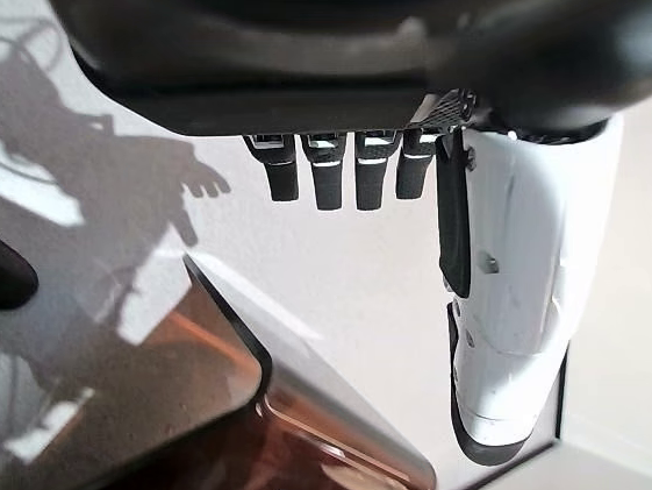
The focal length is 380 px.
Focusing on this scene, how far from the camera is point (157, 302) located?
55.5 cm

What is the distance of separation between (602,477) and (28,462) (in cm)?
155.3

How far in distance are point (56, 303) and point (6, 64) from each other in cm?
28.3

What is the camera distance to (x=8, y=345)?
0.47 meters

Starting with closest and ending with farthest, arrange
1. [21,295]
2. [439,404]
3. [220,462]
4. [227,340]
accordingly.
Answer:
[220,462]
[21,295]
[227,340]
[439,404]

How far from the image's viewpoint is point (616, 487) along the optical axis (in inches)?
45.97

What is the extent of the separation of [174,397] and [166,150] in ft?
1.18

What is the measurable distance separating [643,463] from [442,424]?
2.737ft

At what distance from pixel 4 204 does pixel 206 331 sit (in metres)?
0.30

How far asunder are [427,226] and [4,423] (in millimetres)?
765

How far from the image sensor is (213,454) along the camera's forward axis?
0.29 metres

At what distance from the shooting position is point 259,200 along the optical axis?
2.066 feet

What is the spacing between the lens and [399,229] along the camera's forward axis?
80.9cm

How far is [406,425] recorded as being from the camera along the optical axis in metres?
0.89

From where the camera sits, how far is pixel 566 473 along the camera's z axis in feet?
4.04

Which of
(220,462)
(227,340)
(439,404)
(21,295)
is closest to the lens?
(220,462)

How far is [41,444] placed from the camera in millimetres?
496

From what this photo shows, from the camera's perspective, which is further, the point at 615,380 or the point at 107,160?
the point at 615,380

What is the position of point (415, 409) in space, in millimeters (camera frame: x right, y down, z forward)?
(214, 389, 900)

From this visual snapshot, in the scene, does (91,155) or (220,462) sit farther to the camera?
(91,155)

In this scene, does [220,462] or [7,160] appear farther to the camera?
[7,160]

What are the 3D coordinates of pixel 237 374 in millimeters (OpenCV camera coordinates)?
(-143, 209, 632)

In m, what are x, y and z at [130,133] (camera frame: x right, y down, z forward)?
(-0.262, -0.151, 0.517)
